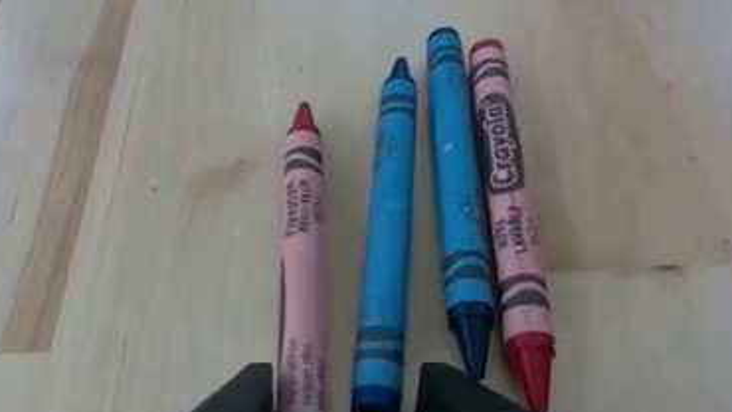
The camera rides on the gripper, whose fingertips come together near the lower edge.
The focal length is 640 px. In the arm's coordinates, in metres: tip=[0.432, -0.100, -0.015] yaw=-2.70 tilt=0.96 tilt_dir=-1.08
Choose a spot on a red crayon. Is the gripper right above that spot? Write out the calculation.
Red crayon: at (299, 304)
Spot straight below the gripper: (351, 392)
Gap right in the picture: about -0.009 m
Gap up in the picture: about 0.016 m
Picture right, in the arm's axes = (cos(yaw), sin(yaw)) = (cos(-2.70), sin(-2.70)) = (-0.904, -0.427)
Picture up, in the arm's axes = (-sin(yaw), cos(yaw)) = (0.427, -0.904)
Move = gap right * picture right + gap up * picture up = -0.009 * (-0.904, -0.427) + 0.016 * (0.427, -0.904) = (0.015, -0.011) m
Goal = tip + move = (0.432, -0.100) + (0.015, -0.011) = (0.447, -0.111) m
Distance to move = sqrt(0.015^2 + (-0.011)^2) = 0.019 m
Lined up (within 0.02 m)? 0.019 < 0.02, so yes
